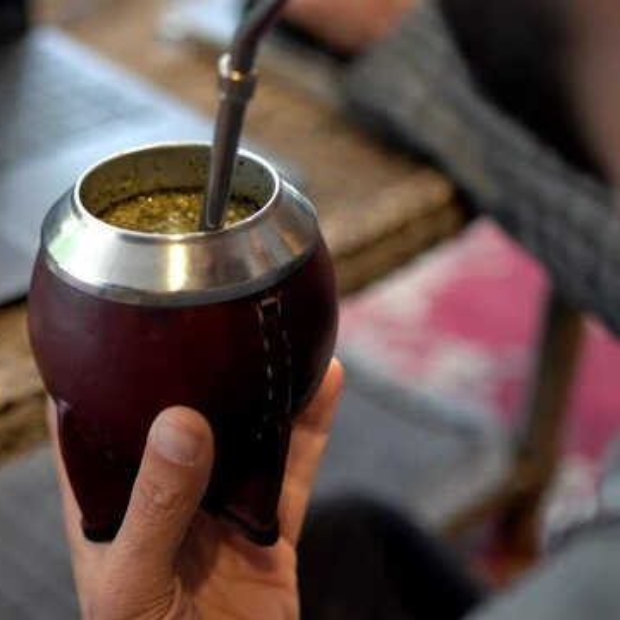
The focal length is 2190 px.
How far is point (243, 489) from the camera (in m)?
0.648
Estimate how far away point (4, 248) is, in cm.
87.9
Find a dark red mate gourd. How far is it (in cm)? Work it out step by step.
Location: (181, 333)
Endpoints: (181, 143), (205, 508)
Apparent size = sqrt((205 - 181)**2 + (508 - 143)**2) = 366 px
Real size ~ 10.2 cm
Depth = focal length * real size / apparent size = 2190 * 10.2 / 366 = 61.0 cm
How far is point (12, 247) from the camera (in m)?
0.879
